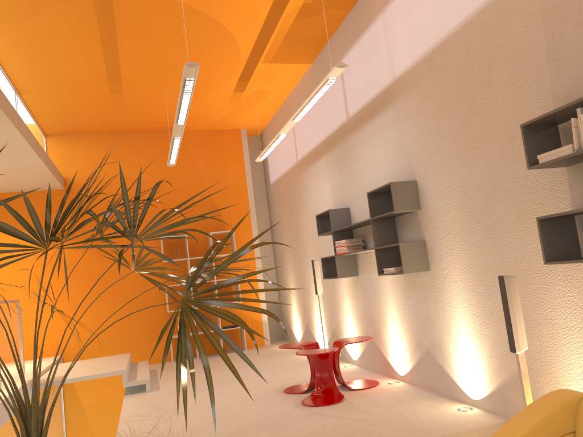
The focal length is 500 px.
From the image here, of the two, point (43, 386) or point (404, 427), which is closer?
point (404, 427)

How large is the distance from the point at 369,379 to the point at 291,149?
386cm

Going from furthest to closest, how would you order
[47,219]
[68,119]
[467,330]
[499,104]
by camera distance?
[68,119], [467,330], [499,104], [47,219]

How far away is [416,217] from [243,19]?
274cm

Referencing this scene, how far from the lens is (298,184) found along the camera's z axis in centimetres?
757

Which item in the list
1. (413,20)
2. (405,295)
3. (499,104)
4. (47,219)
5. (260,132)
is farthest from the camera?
(260,132)

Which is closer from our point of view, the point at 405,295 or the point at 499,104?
the point at 499,104

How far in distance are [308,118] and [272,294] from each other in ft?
12.2

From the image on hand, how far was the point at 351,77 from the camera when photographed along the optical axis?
5477 millimetres

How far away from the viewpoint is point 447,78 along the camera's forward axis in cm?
385

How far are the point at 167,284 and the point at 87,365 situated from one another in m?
2.02

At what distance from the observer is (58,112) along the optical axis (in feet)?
23.8

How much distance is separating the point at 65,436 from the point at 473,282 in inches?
267

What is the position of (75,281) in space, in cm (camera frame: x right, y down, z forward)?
(-341, 100, 798)

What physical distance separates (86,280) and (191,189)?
224 cm

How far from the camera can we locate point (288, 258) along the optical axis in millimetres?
8434

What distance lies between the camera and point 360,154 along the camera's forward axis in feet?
17.8

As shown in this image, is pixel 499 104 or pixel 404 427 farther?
pixel 404 427

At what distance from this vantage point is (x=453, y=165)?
3.86 metres

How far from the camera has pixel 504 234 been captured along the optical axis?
11.1 feet

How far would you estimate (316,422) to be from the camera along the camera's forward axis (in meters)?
3.95

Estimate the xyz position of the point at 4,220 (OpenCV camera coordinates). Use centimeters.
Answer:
(-445, 3, 782)

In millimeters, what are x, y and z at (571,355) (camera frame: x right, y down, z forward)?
(1627, 795, 2930)
